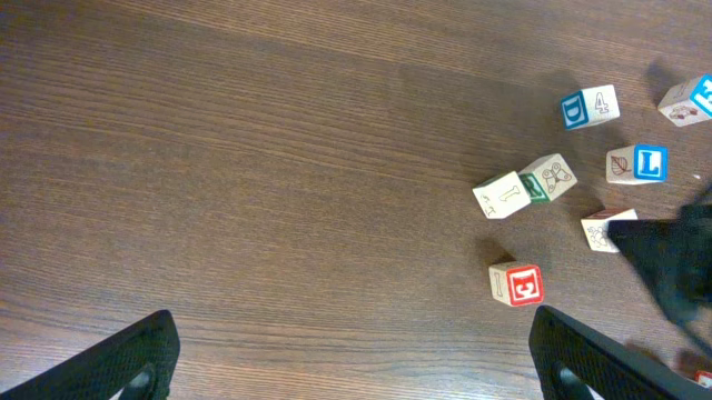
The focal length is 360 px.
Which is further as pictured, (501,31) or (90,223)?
(501,31)

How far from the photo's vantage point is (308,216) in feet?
1.023

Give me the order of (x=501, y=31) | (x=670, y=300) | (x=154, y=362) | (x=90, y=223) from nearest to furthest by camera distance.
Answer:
(x=154, y=362), (x=670, y=300), (x=90, y=223), (x=501, y=31)

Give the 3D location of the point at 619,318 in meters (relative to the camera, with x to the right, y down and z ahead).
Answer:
(0.246, 0.111, 0.335)

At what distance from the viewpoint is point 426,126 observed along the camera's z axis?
1.072 ft

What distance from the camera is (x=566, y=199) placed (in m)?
0.336

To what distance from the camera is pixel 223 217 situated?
30.5 centimetres

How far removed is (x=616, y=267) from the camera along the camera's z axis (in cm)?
33.8

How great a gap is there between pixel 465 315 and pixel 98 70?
0.380 metres

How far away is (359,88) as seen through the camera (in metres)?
0.323

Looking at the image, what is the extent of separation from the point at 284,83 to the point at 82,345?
0.888ft

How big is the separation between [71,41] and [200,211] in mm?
180

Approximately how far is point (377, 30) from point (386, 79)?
4.6 centimetres

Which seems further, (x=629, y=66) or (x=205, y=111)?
(x=629, y=66)

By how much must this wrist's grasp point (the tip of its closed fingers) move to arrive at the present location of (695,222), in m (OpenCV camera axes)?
(0.194, -0.021, 0.108)

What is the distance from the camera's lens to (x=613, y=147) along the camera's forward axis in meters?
0.344

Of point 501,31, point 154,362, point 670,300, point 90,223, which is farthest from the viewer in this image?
point 501,31

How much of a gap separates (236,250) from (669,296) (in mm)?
307

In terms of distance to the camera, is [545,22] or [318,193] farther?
[545,22]

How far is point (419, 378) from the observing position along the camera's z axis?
1.029ft

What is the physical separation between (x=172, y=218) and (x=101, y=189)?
62mm

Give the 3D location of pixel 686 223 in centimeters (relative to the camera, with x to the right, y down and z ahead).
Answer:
(19.2, 1.4, 20.8)

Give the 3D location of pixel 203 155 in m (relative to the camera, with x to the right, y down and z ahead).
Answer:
(-0.131, -0.039, 0.306)

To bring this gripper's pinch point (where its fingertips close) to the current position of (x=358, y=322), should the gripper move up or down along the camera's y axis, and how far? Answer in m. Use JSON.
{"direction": "down", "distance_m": 0.072}

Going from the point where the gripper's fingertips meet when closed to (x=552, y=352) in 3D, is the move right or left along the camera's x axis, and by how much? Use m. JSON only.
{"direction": "right", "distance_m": 0.048}

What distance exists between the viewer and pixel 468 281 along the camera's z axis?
12.71 inches

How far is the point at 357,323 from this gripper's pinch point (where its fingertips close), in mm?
228
